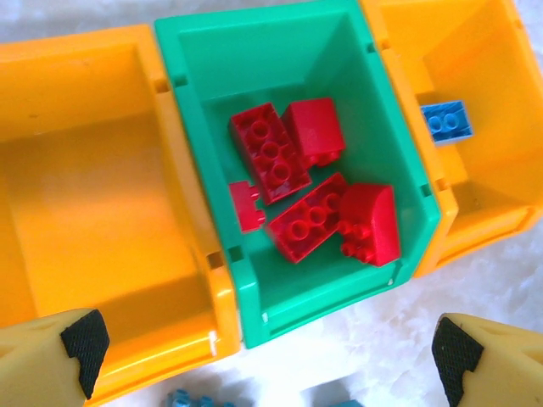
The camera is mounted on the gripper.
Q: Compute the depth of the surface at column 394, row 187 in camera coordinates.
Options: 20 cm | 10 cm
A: 20 cm
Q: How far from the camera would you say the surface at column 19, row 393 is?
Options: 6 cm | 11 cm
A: 6 cm
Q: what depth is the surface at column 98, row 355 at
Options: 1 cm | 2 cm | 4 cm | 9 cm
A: 9 cm
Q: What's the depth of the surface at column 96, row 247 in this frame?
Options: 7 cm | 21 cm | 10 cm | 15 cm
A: 21 cm
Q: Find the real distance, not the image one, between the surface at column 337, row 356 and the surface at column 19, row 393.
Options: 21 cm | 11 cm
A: 21 cm
